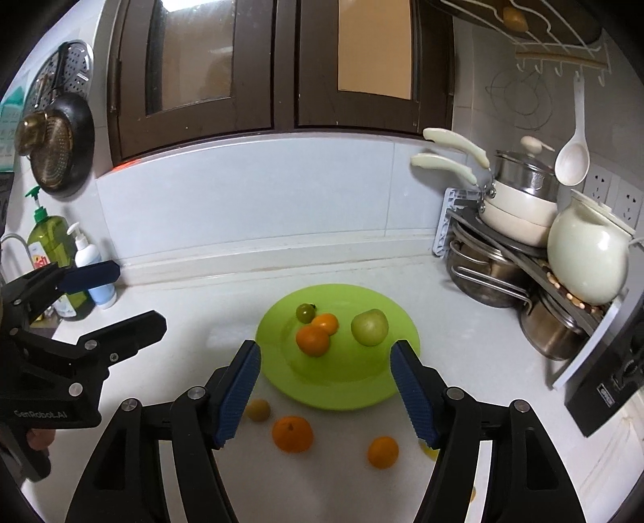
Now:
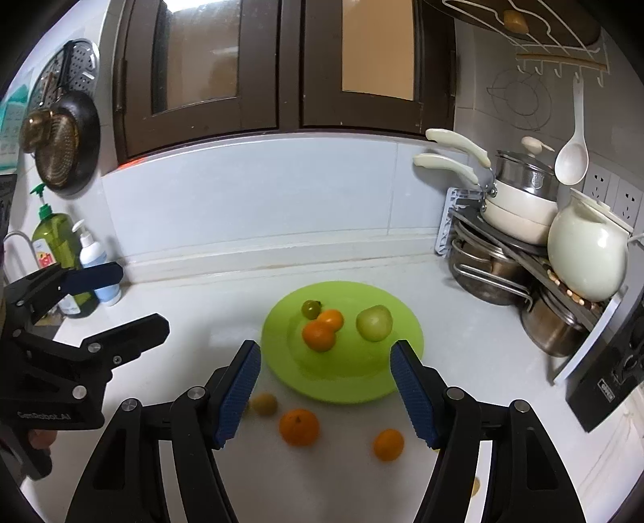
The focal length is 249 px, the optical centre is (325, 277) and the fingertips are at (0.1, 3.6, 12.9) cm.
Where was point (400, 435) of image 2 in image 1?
[394, 443]
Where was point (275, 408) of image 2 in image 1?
[268, 414]
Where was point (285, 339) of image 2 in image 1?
[279, 344]
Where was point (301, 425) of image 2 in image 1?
[294, 433]
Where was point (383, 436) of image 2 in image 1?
[377, 444]
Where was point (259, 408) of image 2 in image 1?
[251, 415]
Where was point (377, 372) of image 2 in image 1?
[373, 377]
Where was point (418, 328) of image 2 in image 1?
[415, 332]
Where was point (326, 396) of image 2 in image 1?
[320, 403]
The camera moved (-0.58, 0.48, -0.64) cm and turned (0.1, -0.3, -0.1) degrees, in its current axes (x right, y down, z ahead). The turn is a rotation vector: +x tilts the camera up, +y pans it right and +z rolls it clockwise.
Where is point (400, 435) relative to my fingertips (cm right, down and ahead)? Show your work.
Match in image 1: (394, 443)
Lens distortion: too large to triangulate
Estimated depth ~ 20.3 cm
Right of the camera ~ 7.5 cm
Down from the camera ~ 15.9 cm
From the fingertips = (right, down, depth) - fingertips = (7.5, 15.9, 20.3) - (0.1, 3.6, 12.9) = (7.4, 12.3, 7.4) cm
Would closing now pinch that exact spot? no
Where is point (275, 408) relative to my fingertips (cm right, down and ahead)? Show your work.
Match in image 1: (268, 414)
Lens distortion: too large to triangulate
Estimated depth ~ 24.1 cm
Right of the camera ~ -5.4 cm
Down from the camera ~ 14.4 cm
From the fingertips = (right, down, depth) - fingertips = (-5.4, 14.4, 24.1) - (0.1, 3.6, 12.9) = (-5.5, 10.8, 11.2) cm
Would closing now pinch that exact spot? no
